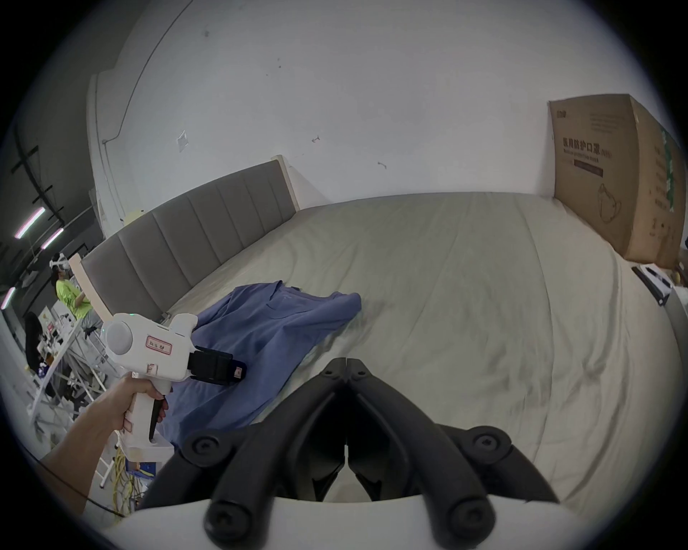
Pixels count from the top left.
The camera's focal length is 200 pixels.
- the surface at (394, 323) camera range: 31cm
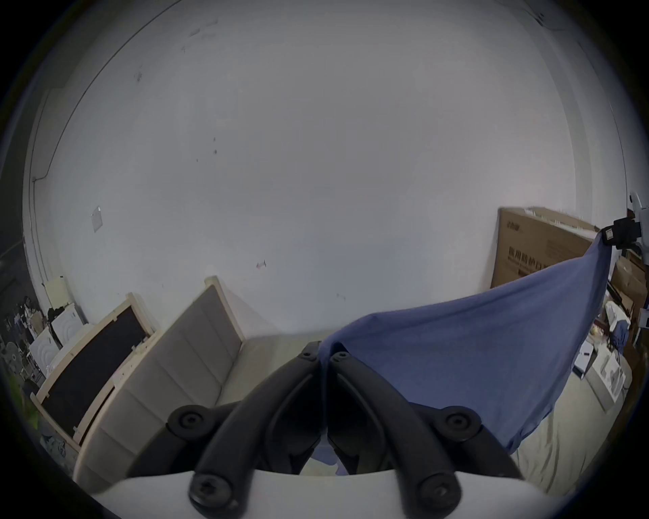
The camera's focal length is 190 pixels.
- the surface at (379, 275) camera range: 86cm
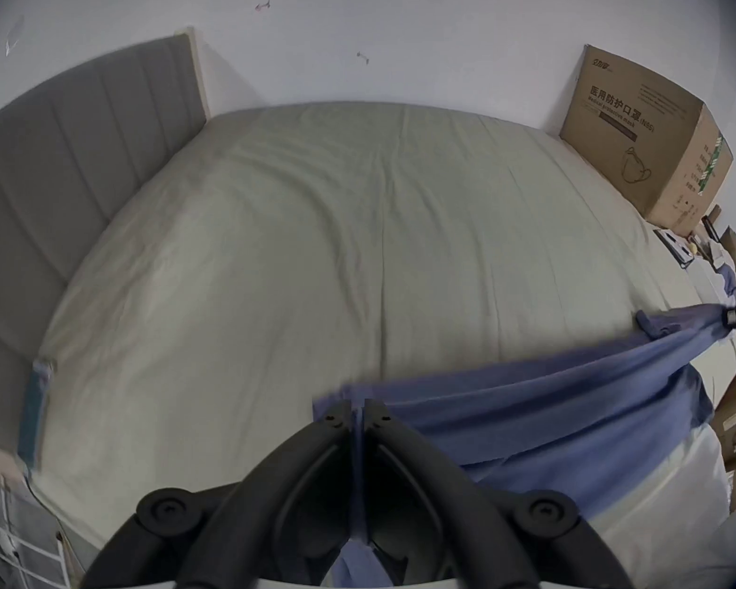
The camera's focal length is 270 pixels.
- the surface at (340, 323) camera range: 27cm
